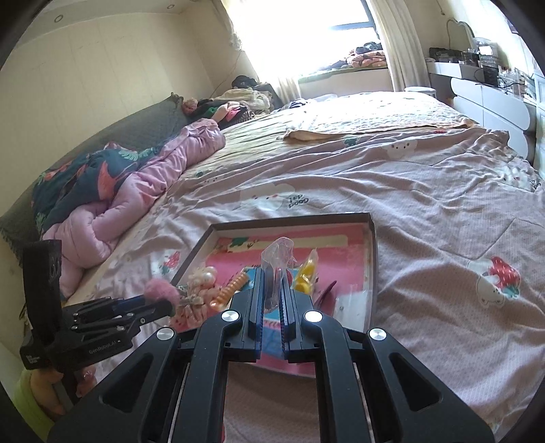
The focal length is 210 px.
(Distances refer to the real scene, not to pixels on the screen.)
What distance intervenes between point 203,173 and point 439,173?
771 mm

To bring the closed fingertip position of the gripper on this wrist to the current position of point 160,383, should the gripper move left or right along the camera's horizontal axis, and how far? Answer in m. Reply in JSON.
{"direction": "left", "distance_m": 0.035}

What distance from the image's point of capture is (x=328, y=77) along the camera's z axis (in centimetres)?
206.2

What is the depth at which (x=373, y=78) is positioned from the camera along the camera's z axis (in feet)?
6.029

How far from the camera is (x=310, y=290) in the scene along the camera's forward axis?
22.2 cm

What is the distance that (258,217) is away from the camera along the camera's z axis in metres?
0.427

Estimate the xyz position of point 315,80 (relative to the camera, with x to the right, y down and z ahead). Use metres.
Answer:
(0.563, -1.798, 2.134)

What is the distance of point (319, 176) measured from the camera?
0.438 m

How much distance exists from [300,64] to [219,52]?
1.128m

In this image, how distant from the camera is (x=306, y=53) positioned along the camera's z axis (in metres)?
2.019

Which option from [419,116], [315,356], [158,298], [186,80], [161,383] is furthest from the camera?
[186,80]

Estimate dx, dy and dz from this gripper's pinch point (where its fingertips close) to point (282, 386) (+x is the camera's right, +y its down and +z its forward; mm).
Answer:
(12, 132, 39)

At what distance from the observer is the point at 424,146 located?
392 millimetres

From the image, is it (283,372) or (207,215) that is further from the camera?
(207,215)

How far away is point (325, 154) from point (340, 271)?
36.9cm

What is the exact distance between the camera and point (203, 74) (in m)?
2.325

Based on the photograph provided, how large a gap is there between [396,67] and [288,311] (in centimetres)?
268.9

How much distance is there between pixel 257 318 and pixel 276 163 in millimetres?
546

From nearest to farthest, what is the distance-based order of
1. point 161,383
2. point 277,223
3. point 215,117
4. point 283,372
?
point 161,383
point 283,372
point 277,223
point 215,117

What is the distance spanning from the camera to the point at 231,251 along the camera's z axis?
377 millimetres

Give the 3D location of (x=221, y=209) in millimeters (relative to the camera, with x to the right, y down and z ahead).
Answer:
(-124, -35, 518)

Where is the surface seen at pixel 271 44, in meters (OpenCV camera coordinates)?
(0.016, -2.255, 1.907)

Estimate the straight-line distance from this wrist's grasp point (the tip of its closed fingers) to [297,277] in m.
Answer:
0.120

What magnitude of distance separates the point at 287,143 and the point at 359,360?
79.2cm

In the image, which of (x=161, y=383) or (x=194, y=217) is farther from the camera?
(x=194, y=217)

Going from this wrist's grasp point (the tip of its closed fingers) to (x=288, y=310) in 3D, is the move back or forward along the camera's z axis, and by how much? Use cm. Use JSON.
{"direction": "back", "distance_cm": 4.3}
